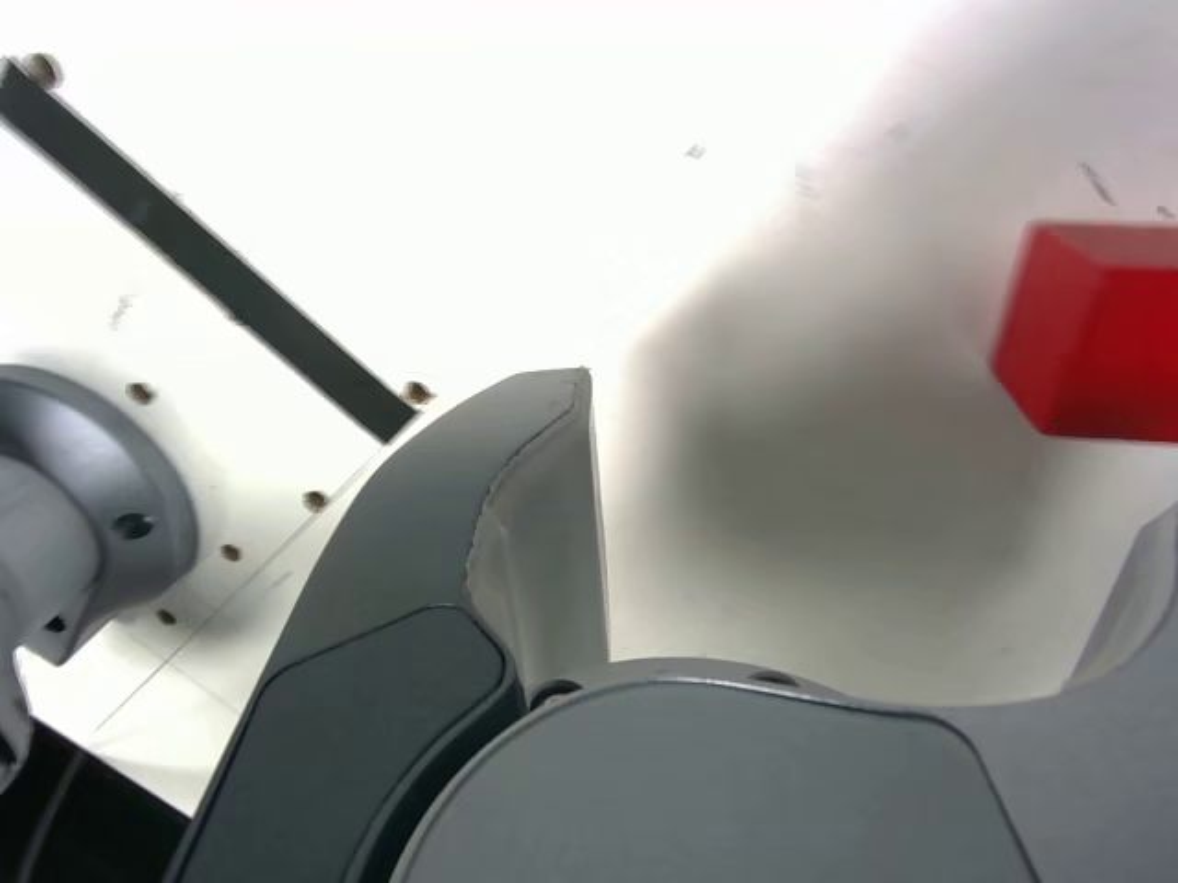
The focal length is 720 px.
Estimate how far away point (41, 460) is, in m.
0.248
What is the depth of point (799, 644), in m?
0.255
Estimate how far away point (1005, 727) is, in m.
0.055
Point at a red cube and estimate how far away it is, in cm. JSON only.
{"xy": [1097, 332], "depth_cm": 14.8}
